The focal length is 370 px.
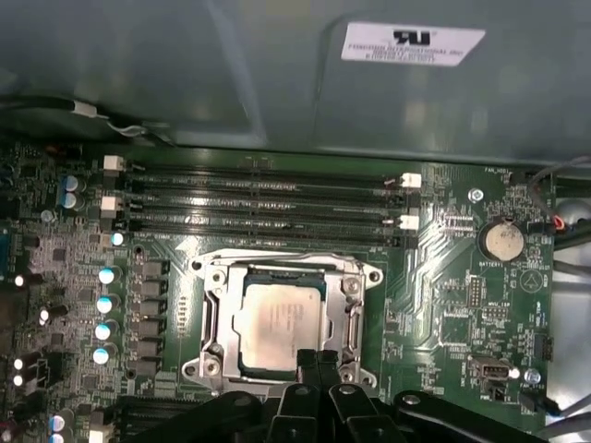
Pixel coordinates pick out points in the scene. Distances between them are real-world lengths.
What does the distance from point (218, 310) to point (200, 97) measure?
0.349 ft

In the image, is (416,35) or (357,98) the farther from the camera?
(357,98)

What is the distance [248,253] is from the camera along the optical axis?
0.634ft

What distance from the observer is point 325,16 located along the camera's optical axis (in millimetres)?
77

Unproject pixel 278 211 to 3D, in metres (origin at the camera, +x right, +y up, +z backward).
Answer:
(-0.008, 0.007, -0.193)

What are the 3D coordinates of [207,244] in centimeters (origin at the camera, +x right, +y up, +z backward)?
(-4.6, -1.0, -19.4)

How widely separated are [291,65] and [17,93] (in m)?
0.11

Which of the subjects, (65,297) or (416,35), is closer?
(416,35)

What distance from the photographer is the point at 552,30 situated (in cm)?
7.6

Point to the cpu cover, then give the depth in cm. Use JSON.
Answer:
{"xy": [214, 318], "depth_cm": 18.9}

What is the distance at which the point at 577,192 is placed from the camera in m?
0.21

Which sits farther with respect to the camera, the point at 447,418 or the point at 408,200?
the point at 408,200

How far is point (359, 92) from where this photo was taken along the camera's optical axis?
4.57 inches

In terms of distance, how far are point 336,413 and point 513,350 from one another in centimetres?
13.8

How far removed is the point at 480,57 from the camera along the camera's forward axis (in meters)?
0.09

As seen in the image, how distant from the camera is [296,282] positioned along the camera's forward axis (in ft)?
0.62

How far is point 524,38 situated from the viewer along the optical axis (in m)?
0.08

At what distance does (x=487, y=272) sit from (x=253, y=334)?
5.02 inches
